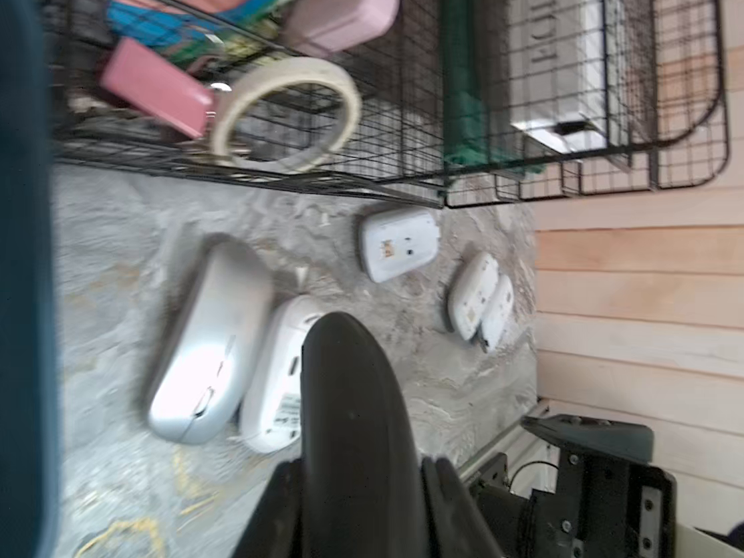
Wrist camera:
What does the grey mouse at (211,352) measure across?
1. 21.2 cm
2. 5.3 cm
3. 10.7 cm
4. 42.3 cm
2
